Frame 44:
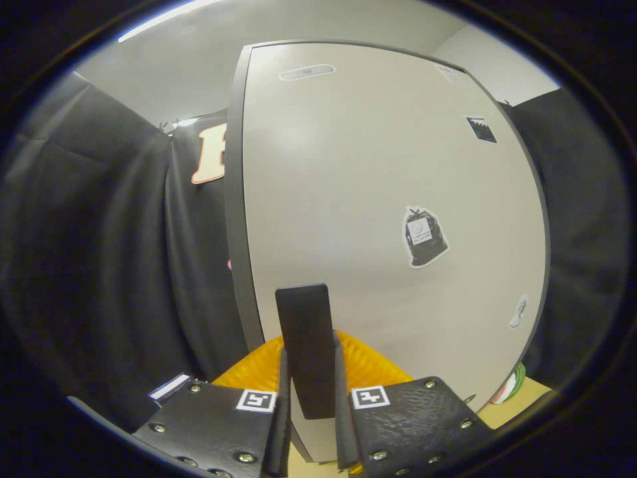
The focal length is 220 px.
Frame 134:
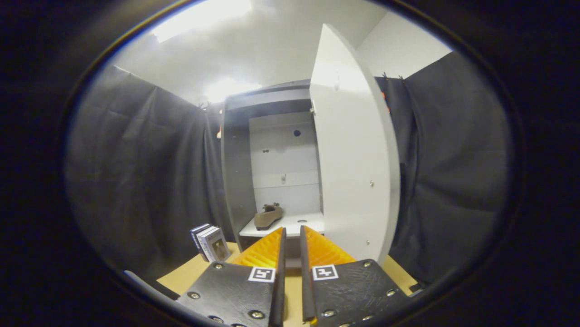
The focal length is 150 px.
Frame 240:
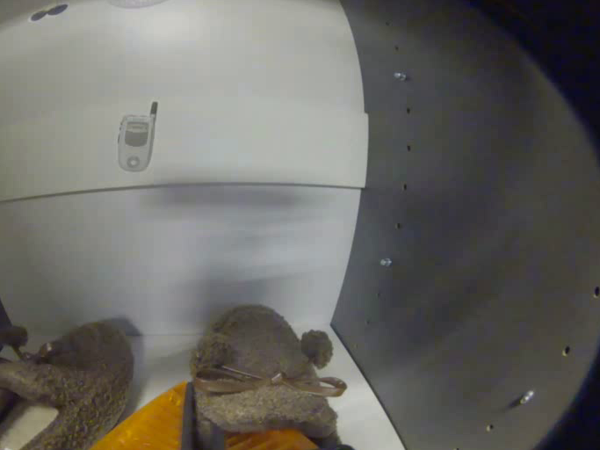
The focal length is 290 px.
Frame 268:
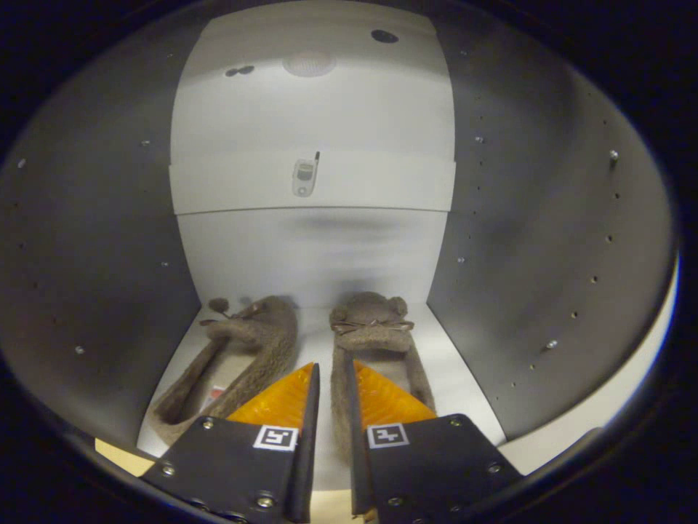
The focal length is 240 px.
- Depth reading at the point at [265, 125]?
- Around 20.9 cm
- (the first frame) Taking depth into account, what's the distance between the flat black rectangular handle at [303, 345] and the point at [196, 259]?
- Around 66.5 cm
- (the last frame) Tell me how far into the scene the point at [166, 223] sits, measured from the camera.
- Around 22.4 cm
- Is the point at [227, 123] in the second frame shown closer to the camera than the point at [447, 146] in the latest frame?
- No
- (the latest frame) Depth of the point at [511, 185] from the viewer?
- Around 16.1 cm
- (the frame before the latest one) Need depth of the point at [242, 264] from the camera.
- Around 22.9 cm
